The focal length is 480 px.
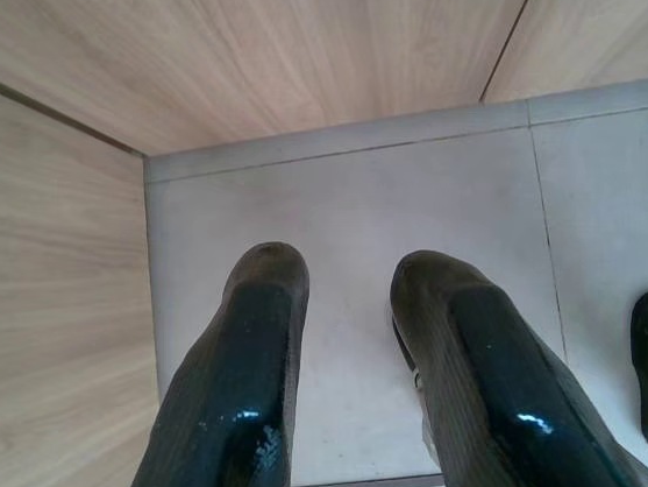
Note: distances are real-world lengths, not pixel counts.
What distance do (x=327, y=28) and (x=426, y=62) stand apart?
0.135 m

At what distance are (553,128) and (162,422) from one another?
0.688m

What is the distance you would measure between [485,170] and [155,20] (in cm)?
46.5

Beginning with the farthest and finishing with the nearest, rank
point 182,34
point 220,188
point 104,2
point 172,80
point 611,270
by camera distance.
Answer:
point 220,188
point 611,270
point 172,80
point 182,34
point 104,2

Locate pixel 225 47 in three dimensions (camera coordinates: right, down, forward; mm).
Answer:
(-85, -169, 401)

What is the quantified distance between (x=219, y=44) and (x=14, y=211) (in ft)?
0.837

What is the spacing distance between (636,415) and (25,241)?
29.04 inches

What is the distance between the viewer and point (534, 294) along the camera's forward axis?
62.7 centimetres

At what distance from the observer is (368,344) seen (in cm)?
65.5

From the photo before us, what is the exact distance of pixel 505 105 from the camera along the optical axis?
647 millimetres

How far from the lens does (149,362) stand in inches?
26.04

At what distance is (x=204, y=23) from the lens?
36.2cm

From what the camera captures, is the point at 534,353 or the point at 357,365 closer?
the point at 534,353

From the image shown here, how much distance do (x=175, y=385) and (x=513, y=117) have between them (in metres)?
0.672

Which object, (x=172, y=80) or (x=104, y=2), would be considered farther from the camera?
(x=172, y=80)

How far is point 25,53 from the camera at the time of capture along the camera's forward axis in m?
0.373

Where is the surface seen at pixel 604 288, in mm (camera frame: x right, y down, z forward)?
(367, 59, 613)

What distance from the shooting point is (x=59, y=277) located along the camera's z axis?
1.644ft

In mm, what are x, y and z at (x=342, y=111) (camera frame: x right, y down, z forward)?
(24, -168, 595)

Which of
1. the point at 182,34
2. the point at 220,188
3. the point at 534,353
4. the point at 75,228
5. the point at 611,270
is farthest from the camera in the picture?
the point at 220,188

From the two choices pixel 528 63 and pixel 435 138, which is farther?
pixel 435 138

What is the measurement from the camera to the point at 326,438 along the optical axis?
65.8cm

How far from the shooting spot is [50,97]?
454 millimetres
